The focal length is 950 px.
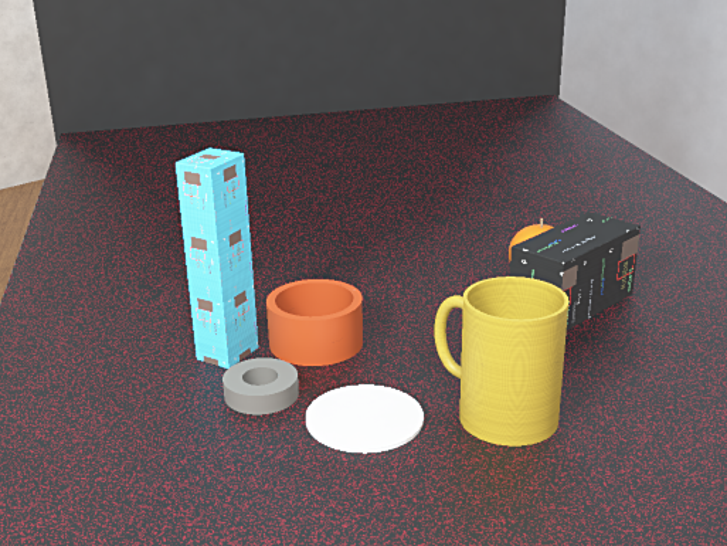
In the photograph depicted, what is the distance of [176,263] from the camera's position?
1127 mm

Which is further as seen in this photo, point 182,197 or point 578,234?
point 578,234

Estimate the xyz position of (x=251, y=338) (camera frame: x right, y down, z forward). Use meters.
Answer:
(-0.108, 0.063, 0.914)

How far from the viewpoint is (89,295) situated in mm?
1047

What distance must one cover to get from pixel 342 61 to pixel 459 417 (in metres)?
1.05

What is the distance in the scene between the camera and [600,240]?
0.96 meters

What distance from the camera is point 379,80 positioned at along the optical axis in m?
1.75

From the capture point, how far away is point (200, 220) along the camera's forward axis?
838mm

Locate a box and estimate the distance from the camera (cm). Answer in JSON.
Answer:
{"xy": [218, 255], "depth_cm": 84.4}

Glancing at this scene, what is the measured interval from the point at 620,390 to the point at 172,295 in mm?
485

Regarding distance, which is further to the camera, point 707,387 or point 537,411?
point 707,387

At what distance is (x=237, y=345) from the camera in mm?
895

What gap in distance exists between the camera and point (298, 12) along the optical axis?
166.9 cm

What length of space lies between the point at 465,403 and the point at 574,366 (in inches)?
5.95

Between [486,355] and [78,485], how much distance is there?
1.098 feet

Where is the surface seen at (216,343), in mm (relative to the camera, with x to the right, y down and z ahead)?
(-139, 67, 886)

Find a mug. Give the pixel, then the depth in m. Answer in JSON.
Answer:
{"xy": [508, 358], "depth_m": 0.739}

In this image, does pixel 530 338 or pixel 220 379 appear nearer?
pixel 530 338

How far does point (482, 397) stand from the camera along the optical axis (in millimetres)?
764
